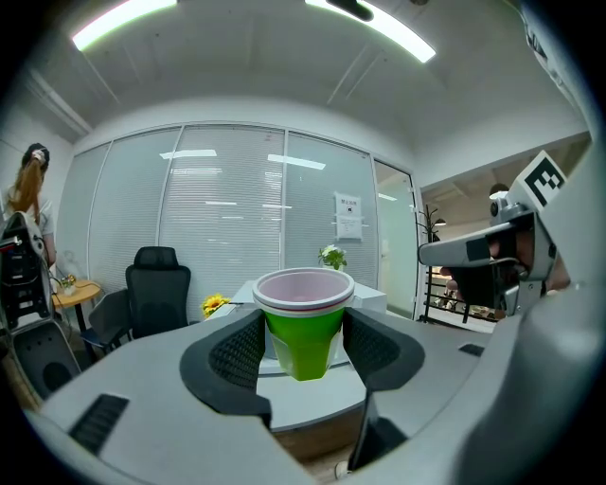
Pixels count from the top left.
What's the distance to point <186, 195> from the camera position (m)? Roughly 1.05 m.
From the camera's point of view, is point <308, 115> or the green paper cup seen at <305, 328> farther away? Point <308, 115>.
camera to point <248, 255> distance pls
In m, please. Roughly 1.19 m.
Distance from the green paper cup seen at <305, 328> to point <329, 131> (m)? Roughly 2.07 m.
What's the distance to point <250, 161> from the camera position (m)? Roughly 1.24 m.
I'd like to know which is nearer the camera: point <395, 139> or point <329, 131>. Point <329, 131>.
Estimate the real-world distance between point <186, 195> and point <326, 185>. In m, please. Roughly 1.37 m.
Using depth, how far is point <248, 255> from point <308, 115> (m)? Roughly 1.81 m.
